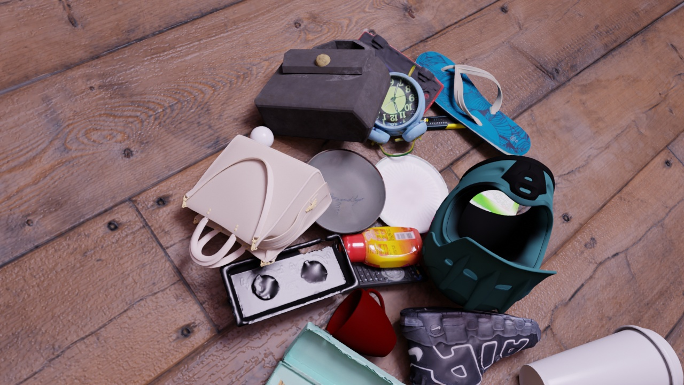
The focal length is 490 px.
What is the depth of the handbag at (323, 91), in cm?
83.5
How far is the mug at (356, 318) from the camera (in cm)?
74.5
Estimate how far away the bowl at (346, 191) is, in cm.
82.1
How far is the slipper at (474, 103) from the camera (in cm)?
96.2
